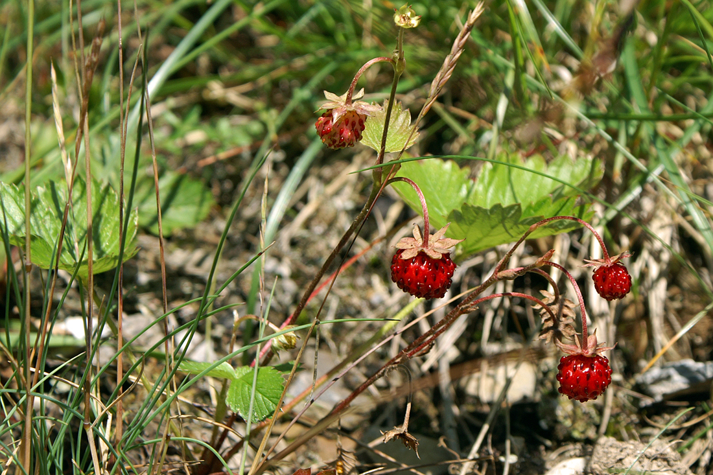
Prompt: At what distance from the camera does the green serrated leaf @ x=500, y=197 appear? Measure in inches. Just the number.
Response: 6.9

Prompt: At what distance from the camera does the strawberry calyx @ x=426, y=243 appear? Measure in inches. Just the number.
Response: 5.5

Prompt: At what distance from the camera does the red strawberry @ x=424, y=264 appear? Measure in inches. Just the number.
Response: 5.4

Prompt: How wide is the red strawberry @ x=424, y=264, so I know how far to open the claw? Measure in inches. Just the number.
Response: 0.4

